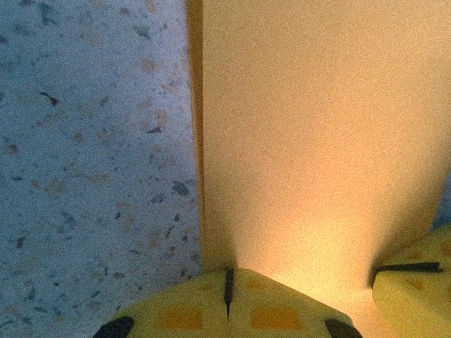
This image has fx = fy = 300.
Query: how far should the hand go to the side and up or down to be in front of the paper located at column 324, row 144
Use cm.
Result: It needs 2.8 cm to the right and 4.1 cm up.
